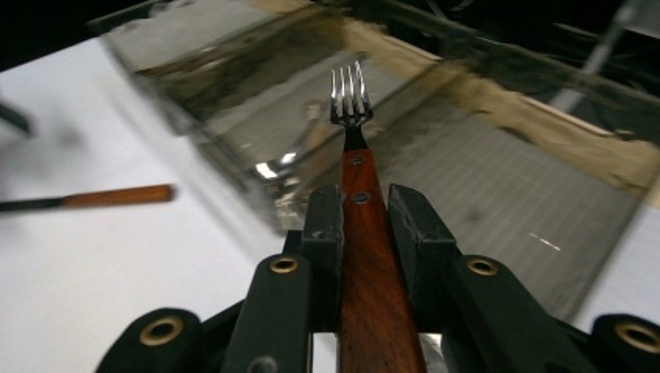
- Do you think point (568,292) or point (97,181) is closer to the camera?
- point (568,292)
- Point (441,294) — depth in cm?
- 7.5 centimeters
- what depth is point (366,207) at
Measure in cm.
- 11.2 centimeters
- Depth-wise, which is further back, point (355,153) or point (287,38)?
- point (287,38)
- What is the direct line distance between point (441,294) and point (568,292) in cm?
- 17.6 centimeters
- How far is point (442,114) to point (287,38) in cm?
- 19.3 centimeters
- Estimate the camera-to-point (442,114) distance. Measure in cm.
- 36.0 centimeters
